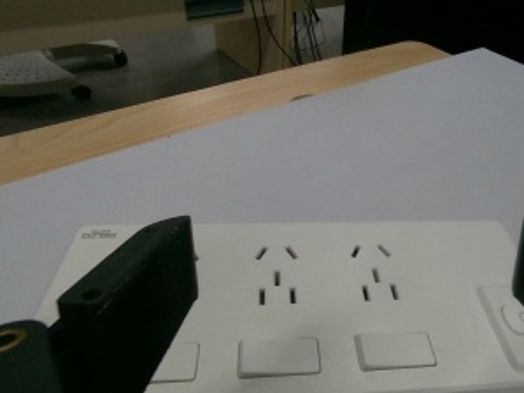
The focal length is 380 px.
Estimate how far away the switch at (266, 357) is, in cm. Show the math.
Actual span: about 2.8 cm
Endpoints: (238, 359), (317, 356)
Span in the image = sqrt((317 - 238)^2 + (359 - 356)^2) = 79 px
Depth = focal length * actual span / span in the image = 380 * 2.8 / 79 = 13.5 cm
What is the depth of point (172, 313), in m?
0.086
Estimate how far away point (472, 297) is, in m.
0.165
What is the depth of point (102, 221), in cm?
21.1
